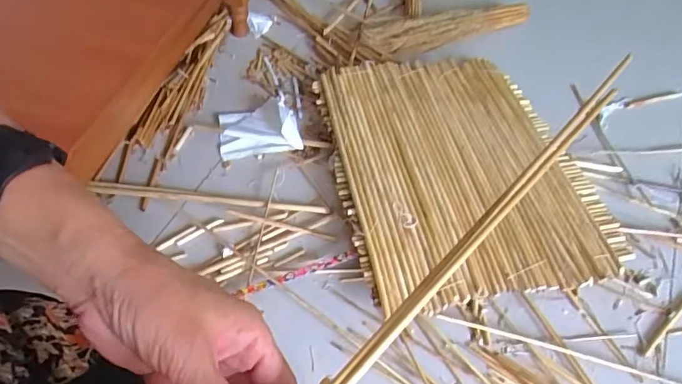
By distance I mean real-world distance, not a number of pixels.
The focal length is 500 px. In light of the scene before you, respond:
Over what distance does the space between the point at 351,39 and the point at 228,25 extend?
0.822 ft

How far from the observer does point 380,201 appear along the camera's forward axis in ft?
2.610

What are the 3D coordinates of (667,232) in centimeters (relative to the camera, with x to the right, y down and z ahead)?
(55.9, 7.0, 85.0)

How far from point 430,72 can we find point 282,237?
44.0 centimetres

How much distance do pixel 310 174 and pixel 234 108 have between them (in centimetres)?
20.1

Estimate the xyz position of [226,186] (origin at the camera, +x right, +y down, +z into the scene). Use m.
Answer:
(-0.195, -0.010, 0.846)

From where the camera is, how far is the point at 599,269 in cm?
75.3

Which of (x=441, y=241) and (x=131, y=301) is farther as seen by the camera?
(x=441, y=241)

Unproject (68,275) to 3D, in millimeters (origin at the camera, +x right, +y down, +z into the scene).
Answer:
(-141, 43, 257)

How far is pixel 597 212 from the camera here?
0.838 meters

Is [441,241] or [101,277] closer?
[101,277]

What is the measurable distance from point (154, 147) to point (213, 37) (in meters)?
0.254

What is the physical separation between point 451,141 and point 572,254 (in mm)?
276

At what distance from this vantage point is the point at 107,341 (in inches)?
10.43

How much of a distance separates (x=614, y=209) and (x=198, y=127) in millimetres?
742

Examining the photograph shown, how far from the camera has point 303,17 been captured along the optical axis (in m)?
1.046

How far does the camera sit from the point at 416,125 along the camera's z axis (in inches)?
35.42

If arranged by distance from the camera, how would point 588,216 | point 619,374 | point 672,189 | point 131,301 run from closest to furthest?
point 131,301 → point 619,374 → point 588,216 → point 672,189

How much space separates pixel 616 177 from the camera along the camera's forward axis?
0.916 metres

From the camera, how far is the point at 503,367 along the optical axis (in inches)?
28.17

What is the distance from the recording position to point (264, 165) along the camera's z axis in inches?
33.77

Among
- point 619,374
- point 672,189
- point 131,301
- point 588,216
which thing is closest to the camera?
point 131,301

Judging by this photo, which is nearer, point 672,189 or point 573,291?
point 573,291
